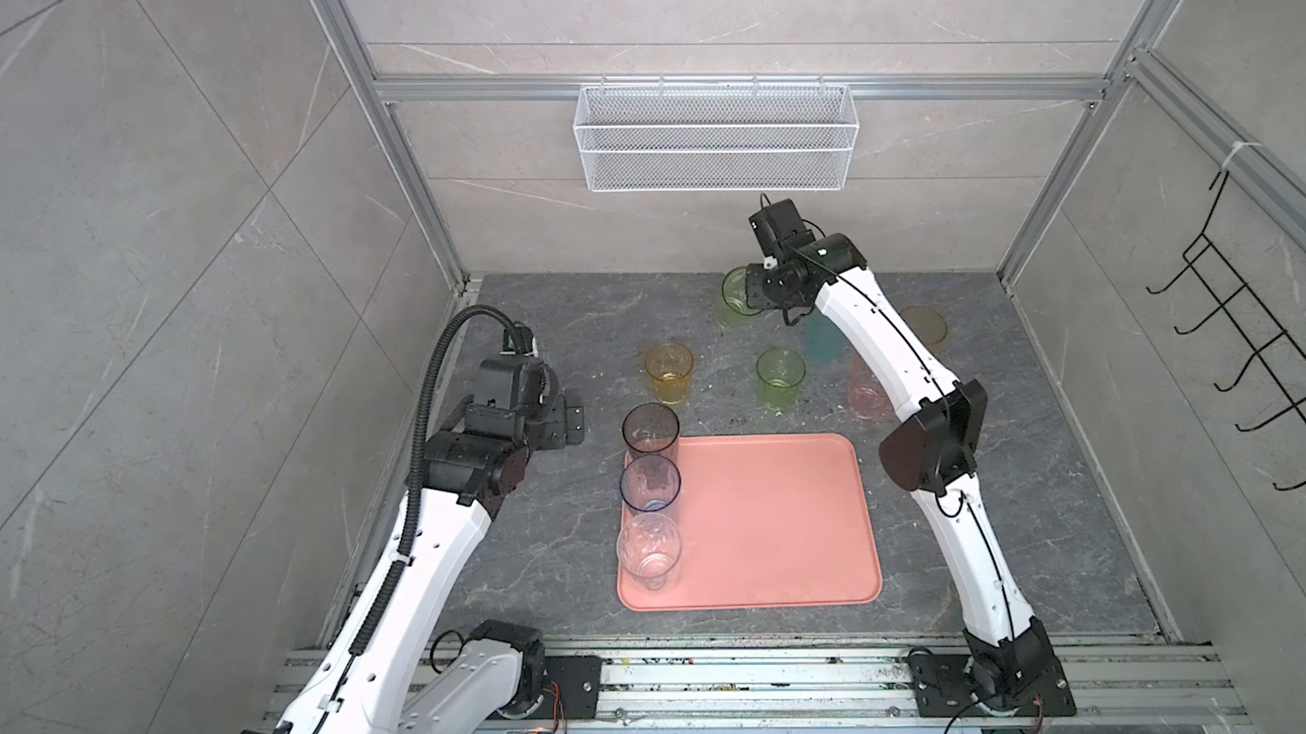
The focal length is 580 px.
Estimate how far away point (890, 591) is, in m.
0.83
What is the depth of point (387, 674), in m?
0.40
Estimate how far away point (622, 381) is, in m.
1.07
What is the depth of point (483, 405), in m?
0.56
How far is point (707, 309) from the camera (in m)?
1.17
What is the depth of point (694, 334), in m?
1.14
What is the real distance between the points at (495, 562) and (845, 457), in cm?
56.9
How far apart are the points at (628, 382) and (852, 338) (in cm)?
51.4
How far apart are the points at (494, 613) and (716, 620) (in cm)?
31.2
